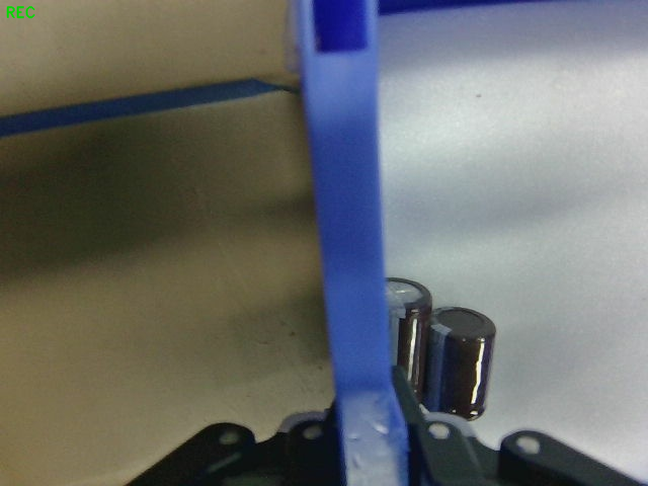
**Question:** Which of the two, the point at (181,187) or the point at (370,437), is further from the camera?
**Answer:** point at (181,187)

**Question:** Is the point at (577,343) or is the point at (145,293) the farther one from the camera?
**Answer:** point at (577,343)

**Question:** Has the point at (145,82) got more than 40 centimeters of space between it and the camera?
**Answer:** no

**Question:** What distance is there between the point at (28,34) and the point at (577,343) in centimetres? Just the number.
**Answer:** 37.8

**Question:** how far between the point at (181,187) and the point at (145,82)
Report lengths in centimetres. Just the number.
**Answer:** 5.6

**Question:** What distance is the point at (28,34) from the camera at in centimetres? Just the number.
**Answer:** 21.9

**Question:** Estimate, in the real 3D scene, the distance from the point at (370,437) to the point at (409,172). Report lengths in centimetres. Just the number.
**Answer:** 18.6

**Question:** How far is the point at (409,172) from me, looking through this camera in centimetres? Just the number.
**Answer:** 26.8

